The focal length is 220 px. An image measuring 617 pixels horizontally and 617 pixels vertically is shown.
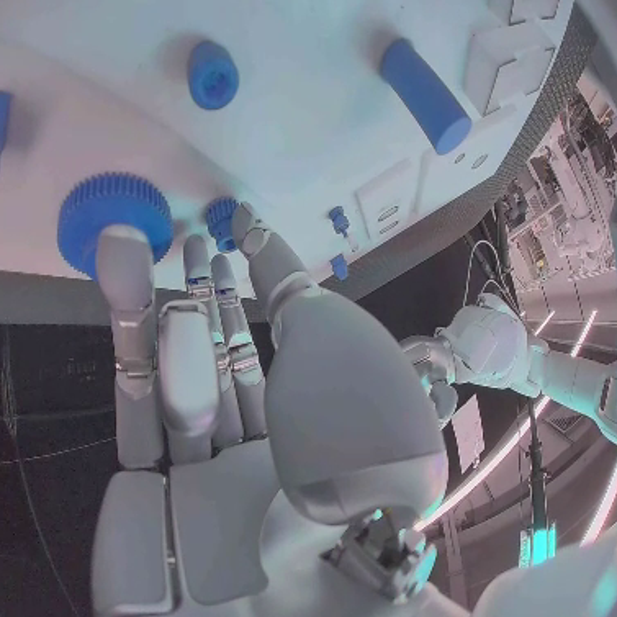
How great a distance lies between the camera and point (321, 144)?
10.2cm

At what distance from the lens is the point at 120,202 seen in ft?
0.217

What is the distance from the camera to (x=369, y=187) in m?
0.168

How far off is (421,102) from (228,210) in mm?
103

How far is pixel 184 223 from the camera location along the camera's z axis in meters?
0.116

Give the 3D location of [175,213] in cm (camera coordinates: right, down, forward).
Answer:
(-7.4, -4.4, 10.6)

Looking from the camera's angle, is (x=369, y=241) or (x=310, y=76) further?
(x=369, y=241)

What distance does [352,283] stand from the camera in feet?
1.632

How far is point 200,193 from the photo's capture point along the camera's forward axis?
10.4 centimetres

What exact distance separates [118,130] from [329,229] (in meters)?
0.188

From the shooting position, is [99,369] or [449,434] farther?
[449,434]

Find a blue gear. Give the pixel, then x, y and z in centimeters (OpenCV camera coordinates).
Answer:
(112, 211), at (-8.2, -3.4, 6.6)

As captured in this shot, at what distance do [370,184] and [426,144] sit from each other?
55 millimetres

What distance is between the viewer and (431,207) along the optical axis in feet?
0.836

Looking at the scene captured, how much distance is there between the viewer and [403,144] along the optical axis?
13.9 cm

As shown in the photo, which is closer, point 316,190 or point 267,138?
point 267,138

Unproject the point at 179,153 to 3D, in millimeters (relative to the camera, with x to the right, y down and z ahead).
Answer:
(-56, -56, 77)

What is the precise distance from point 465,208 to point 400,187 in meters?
0.302
